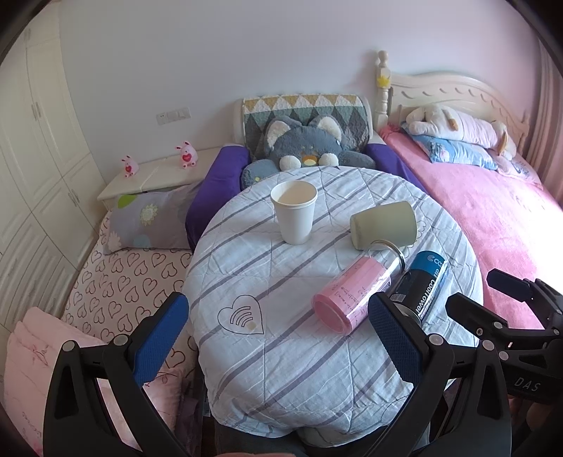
The true width of the white paper cup @ <295, 210> is 2.5 inches.
Between the green cup @ <384, 225> and the grey plush cat @ <309, 146>, the nearer to the camera turns out to be the green cup.
Seen from the camera, the white paper cup @ <295, 210> lies at a depth of 12.5 inches.
